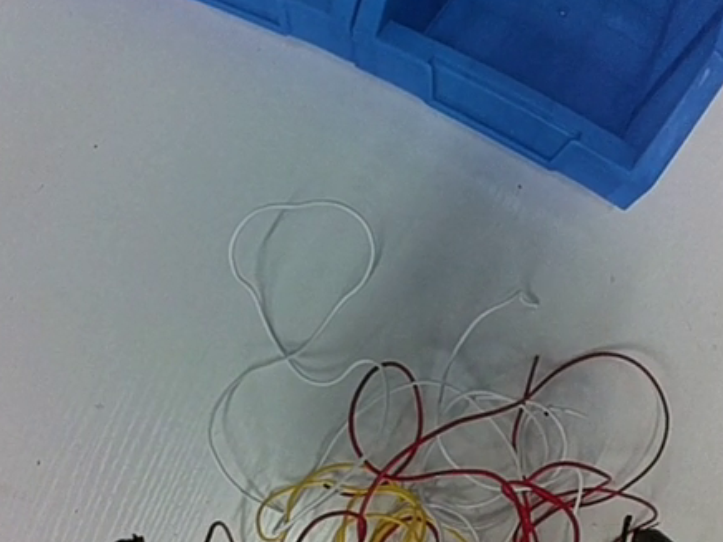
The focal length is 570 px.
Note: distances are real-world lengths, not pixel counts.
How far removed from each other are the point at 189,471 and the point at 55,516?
0.084 metres

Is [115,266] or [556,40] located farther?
[556,40]

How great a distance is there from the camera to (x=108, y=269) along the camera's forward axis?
280 millimetres

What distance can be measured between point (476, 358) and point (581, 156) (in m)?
0.106

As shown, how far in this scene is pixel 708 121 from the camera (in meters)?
0.291

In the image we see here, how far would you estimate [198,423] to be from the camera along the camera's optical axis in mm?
261

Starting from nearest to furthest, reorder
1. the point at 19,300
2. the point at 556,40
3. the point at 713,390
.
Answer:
the point at 713,390 < the point at 19,300 < the point at 556,40

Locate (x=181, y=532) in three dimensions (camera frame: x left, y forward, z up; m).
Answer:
(0.089, 0.249, -0.126)

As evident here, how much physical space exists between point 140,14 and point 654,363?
361mm

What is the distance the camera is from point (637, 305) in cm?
26.7

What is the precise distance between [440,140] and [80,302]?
0.207 meters

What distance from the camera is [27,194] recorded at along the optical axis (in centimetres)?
29.2

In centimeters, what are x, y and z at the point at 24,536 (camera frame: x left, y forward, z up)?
(18.4, 24.8, -14.1)

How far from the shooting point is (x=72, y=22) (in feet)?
1.049

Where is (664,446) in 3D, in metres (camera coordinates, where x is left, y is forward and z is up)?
(-0.152, 0.250, -0.088)

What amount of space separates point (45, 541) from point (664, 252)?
1.192ft

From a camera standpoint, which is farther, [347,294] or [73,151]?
[73,151]

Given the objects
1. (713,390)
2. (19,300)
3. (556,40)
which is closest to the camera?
(713,390)

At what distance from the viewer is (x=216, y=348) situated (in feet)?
0.882

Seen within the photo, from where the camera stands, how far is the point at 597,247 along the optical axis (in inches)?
10.82

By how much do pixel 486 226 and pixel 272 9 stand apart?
0.508ft

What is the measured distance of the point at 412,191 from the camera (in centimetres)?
28.4
